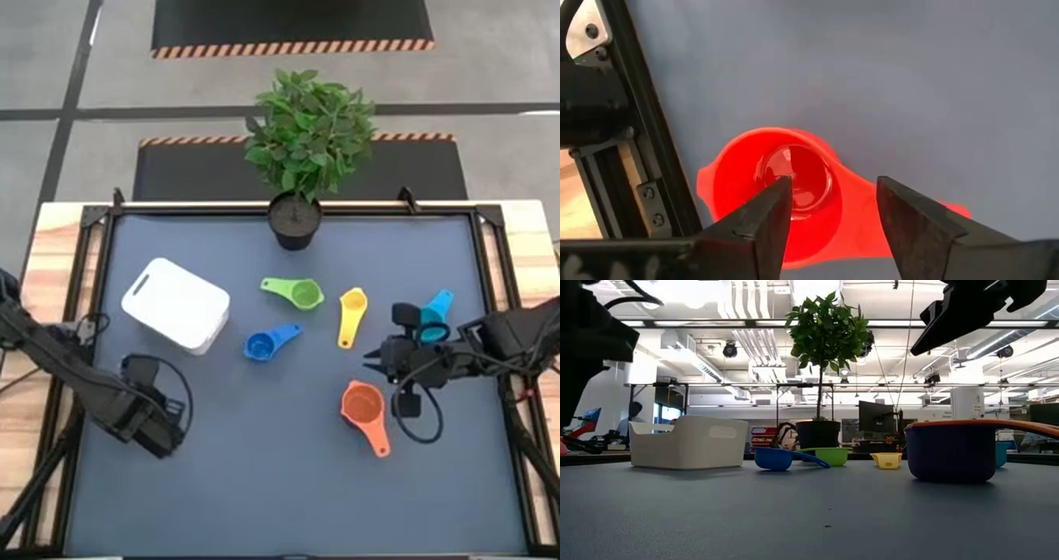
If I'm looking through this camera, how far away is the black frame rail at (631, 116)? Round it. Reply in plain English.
0.17 meters, roughly.
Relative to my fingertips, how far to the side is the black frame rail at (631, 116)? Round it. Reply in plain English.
Should be 0.14 meters left.
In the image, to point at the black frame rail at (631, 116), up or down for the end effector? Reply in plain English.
Up, toward the black frame rail at (631, 116).
